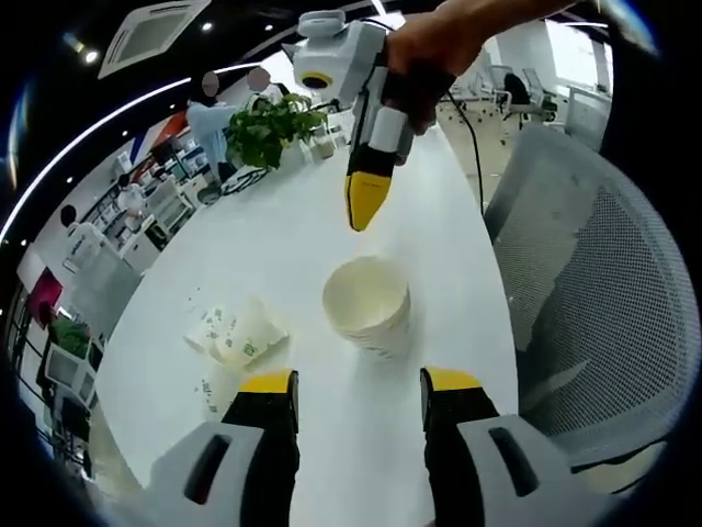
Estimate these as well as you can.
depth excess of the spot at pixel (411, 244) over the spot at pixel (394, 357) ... 4.4 inches
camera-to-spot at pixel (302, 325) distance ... 12.2 inches
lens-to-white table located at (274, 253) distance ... 17.9 inches
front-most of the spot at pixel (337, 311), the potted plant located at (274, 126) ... The spot at pixel (337, 311)
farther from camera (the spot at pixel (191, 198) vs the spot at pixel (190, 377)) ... The spot at pixel (191, 198)
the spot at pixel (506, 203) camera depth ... 12.3 inches
